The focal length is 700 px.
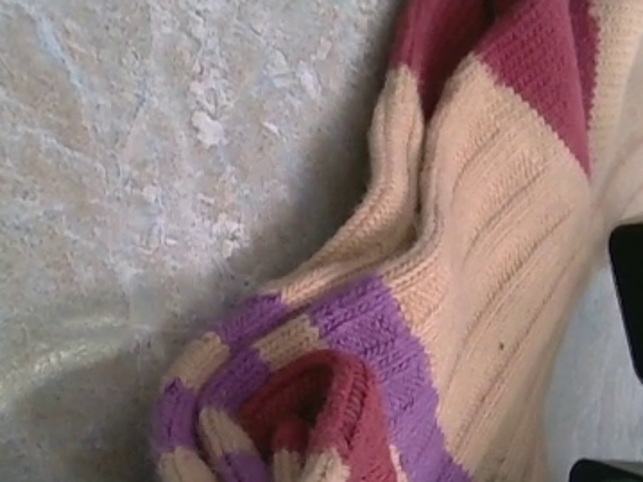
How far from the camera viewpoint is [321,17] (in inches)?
4.70

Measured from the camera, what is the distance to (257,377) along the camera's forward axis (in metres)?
0.092

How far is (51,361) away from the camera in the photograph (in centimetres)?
8.1

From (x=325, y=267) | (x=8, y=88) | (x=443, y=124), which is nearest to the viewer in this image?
(x=8, y=88)

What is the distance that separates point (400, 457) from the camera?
0.367 feet

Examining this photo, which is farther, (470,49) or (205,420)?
(470,49)

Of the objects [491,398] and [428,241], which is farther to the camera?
[491,398]

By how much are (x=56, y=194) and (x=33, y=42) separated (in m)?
0.018

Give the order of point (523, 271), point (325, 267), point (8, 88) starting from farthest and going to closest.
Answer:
1. point (523, 271)
2. point (325, 267)
3. point (8, 88)

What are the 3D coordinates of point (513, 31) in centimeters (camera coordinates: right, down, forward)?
(3.5, -3.9, 13.6)

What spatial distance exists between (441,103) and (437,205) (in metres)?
0.021

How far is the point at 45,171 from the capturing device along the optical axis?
0.081 meters

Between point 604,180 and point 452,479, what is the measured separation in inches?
3.84

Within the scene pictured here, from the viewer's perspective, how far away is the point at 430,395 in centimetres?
11.7

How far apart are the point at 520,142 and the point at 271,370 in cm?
7.6

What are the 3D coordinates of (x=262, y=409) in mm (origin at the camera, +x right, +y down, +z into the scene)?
(-8, 22, 92)

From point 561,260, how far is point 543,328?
0.016 meters

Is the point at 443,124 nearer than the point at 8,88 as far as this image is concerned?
No

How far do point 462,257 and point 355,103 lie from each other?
34 millimetres

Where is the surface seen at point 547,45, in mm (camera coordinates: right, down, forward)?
(43, -37, 142)

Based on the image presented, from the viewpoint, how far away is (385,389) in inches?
4.22

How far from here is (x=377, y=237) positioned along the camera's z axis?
0.114 m

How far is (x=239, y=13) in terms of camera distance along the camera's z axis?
10.5cm
